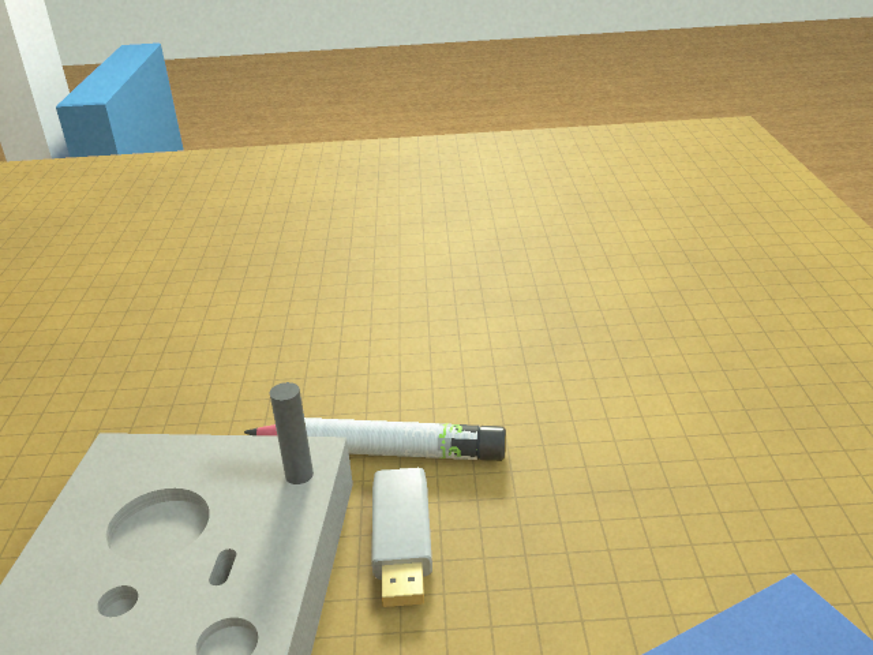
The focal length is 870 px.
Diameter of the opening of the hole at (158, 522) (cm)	3.0
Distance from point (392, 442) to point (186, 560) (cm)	8.4
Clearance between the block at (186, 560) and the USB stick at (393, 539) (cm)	0.8
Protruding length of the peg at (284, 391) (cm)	3.2
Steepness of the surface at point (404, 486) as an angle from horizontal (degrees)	0
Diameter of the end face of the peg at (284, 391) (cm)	0.9
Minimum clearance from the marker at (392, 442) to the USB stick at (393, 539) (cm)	1.1
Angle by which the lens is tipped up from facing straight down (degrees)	58
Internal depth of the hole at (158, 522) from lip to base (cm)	0.5
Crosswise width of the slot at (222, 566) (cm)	0.5
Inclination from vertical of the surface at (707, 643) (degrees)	90
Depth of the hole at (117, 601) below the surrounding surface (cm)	0.5
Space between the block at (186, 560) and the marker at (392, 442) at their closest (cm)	1.2
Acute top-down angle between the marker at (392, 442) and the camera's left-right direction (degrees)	7
